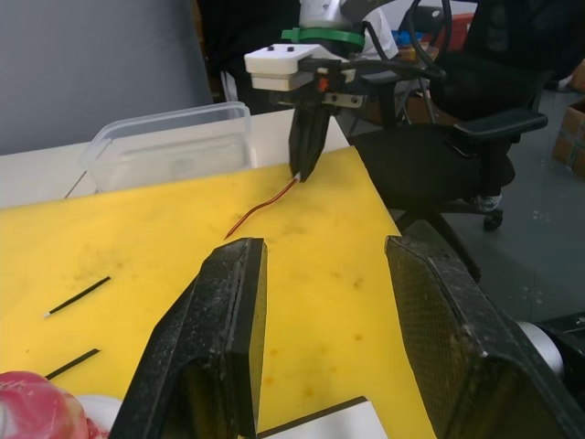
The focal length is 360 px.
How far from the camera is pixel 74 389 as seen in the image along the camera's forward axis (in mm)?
223

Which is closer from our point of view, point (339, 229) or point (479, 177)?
point (339, 229)

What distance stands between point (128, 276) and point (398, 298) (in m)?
0.268

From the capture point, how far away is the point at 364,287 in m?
0.261

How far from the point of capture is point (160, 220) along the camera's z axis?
0.365 m

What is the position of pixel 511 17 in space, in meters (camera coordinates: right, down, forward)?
(0.567, -0.527, 0.923)

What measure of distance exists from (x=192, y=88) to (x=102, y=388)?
0.865 meters

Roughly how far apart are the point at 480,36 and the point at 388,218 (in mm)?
964

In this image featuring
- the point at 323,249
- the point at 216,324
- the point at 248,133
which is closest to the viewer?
the point at 216,324

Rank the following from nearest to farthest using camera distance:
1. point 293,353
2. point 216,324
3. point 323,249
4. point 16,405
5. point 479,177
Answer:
point 216,324 < point 16,405 < point 293,353 < point 323,249 < point 479,177

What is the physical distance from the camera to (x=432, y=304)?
6.9 cm

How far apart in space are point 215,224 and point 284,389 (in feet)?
0.602

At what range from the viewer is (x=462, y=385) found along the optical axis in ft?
0.195

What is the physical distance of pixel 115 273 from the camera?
0.307 metres

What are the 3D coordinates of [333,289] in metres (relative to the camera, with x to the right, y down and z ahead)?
(0.030, 0.049, 0.263)

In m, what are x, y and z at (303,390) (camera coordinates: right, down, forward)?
(0.006, 0.095, 0.205)

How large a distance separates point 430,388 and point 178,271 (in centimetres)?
25.9

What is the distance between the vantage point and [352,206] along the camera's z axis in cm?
34.5

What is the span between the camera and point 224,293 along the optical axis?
6.6 centimetres

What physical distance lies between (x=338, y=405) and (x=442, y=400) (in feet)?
0.469

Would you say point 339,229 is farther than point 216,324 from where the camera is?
Yes

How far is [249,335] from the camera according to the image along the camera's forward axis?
59mm

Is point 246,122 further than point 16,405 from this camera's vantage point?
Yes
